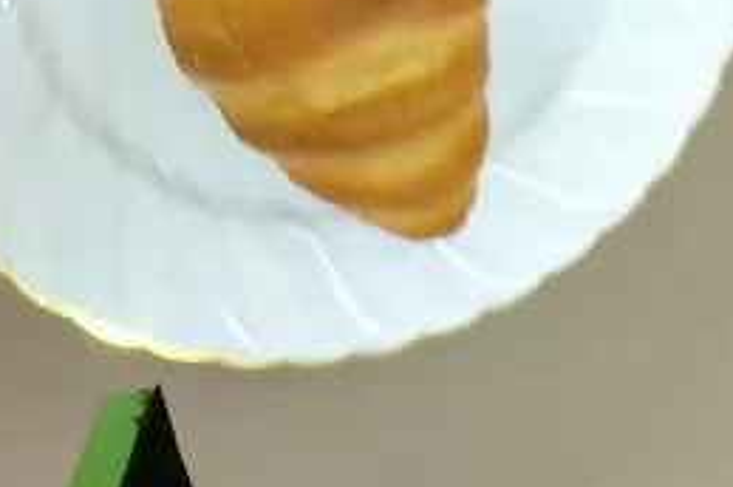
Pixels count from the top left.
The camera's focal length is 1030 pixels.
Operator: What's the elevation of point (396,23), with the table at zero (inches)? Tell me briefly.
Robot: Its height is 1.9 in.
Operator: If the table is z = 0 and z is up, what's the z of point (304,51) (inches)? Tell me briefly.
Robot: It's 1.8 in up.
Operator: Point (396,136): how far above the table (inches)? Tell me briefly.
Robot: It's 1.7 in up.
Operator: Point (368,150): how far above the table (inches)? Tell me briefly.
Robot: It's 1.6 in up.
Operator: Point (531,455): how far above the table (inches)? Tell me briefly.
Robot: It's 0.0 in up.
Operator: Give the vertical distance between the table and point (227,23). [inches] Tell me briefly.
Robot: Its height is 1.6 in.
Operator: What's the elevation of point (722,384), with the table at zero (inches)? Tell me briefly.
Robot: It's 0.0 in up.
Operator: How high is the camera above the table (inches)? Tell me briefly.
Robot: The camera is at 9.0 in.
